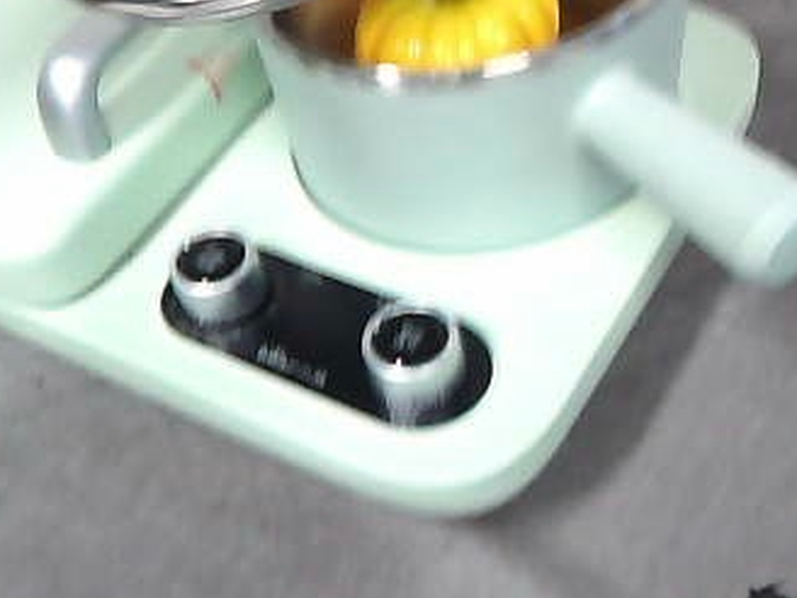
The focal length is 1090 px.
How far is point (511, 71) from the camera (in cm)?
33.7
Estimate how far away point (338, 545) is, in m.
0.403
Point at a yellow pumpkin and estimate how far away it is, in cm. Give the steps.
Position in the image: (455, 6)
Endpoints: (363, 6), (557, 6)
Size in pixels = 557 - 363 = 194 px
True size ~ 7.4 cm
Depth = focal length * true size / size in pixels = 1090 * 7.4 / 194 = 41.6 cm
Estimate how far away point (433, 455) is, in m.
0.356
